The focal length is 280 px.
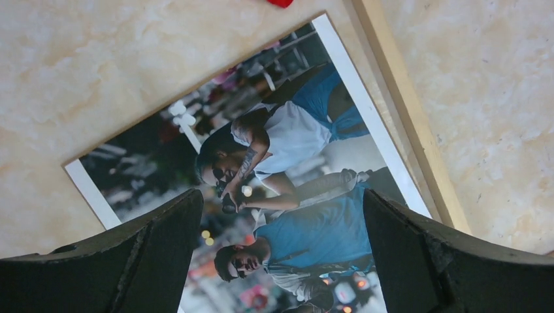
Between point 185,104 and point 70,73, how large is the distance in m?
0.116

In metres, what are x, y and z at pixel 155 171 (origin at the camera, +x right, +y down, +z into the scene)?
(-0.127, 0.015, 0.282)

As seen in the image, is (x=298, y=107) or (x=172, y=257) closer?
(x=172, y=257)

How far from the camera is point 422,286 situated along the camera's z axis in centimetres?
8.3

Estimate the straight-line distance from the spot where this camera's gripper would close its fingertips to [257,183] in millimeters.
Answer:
142

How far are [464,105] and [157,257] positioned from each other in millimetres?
318

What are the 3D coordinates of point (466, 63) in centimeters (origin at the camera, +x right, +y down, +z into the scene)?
(18.9, -9.6, 28.7)

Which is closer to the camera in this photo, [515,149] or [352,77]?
[352,77]

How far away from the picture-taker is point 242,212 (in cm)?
29.2

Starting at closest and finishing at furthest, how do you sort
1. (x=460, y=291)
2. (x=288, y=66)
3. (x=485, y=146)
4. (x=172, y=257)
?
(x=460, y=291) → (x=172, y=257) → (x=288, y=66) → (x=485, y=146)

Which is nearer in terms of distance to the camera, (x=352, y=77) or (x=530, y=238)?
(x=352, y=77)

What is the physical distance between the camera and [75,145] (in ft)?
0.918

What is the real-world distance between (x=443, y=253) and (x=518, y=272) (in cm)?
2.3

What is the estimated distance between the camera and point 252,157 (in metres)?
0.285

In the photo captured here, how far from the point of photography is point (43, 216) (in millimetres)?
287

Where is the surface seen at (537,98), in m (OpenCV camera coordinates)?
(0.270, -0.062, 0.295)

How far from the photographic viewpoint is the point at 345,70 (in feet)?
0.913

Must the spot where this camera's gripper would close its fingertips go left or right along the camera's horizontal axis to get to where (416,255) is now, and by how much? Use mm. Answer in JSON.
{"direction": "right", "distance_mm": 42}

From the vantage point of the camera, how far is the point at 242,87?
27.7 centimetres

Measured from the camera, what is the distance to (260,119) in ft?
0.922

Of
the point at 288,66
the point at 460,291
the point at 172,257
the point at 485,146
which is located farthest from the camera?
the point at 485,146

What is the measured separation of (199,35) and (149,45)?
0.162ft

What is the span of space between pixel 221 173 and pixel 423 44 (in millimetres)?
242

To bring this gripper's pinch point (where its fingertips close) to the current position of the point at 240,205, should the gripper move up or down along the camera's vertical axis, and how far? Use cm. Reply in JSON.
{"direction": "down", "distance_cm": 3.2}

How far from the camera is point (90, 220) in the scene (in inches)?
11.31

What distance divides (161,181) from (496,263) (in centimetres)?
28.1

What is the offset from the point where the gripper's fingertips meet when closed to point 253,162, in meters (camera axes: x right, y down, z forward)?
(-0.029, -0.014, 0.137)
